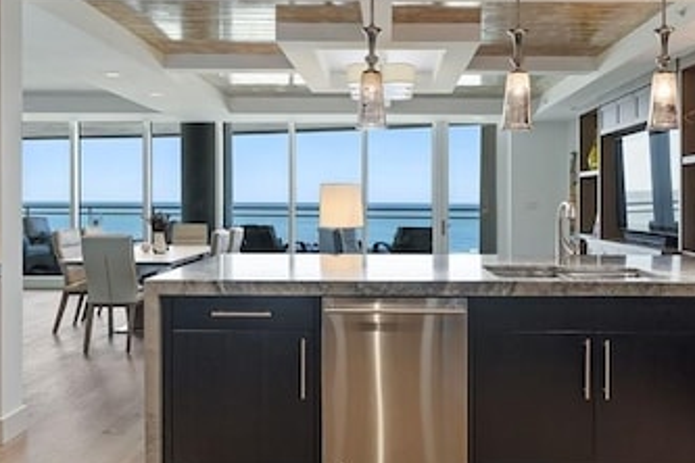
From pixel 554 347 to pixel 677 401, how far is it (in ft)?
1.81

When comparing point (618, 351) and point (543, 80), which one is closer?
point (618, 351)

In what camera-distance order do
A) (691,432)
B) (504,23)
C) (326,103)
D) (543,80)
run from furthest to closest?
(326,103) → (543,80) → (504,23) → (691,432)

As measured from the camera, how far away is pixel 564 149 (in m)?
10.2

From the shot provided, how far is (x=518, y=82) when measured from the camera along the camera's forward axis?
3.54 m

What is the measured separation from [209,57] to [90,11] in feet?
5.79

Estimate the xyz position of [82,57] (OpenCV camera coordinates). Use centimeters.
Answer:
(-208, -139, 642)

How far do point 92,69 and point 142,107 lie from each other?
3050mm

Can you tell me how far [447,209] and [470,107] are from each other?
1.73m

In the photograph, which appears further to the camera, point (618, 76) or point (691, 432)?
point (618, 76)

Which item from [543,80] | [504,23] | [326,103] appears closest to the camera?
[504,23]

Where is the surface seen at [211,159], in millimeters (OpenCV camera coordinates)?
(-1808, -986, 10812)

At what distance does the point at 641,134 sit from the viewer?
257 inches

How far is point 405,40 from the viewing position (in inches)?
215

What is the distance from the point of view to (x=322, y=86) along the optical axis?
7534 millimetres

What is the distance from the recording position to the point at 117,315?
8786mm

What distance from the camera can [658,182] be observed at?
6091 millimetres

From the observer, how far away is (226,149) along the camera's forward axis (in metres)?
11.0

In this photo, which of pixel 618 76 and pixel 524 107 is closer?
pixel 524 107

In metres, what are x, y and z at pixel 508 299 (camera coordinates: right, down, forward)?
(0.66, 0.28, 3.11)

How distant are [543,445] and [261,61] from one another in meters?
4.64

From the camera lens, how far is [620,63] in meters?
5.81

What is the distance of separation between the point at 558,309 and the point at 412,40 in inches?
115
